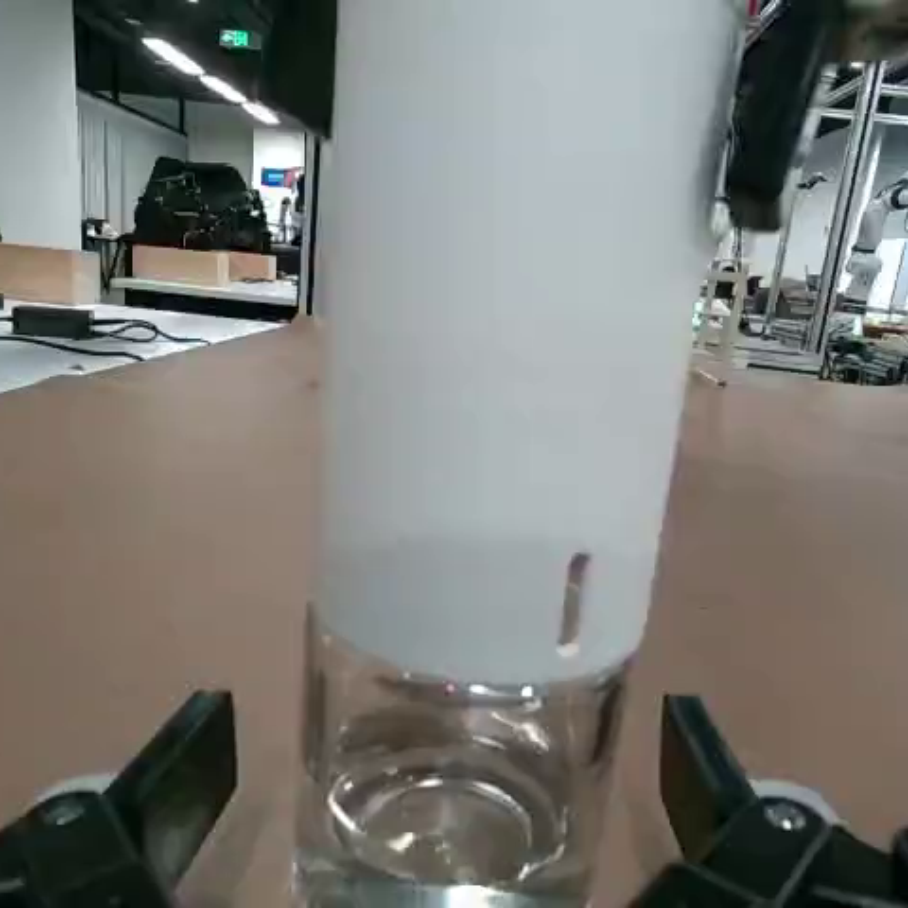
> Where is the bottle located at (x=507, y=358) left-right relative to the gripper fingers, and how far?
0.011 metres to the right.
